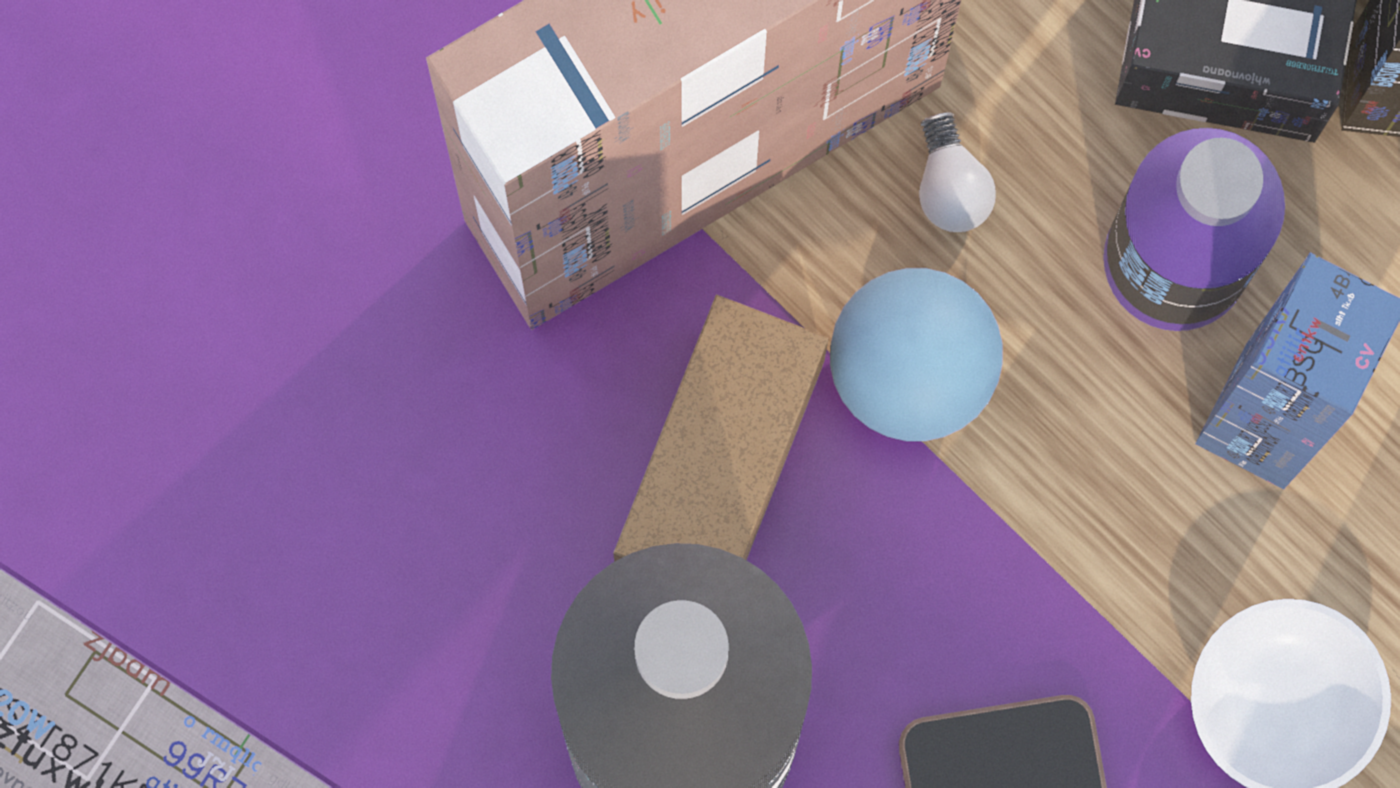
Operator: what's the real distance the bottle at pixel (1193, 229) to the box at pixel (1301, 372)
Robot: 0.3 feet
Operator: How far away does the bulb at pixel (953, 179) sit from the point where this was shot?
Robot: 5.7 feet
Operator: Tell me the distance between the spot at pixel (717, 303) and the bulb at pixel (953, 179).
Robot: 0.4 feet
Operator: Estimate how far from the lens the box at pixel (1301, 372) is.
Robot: 5.2 feet
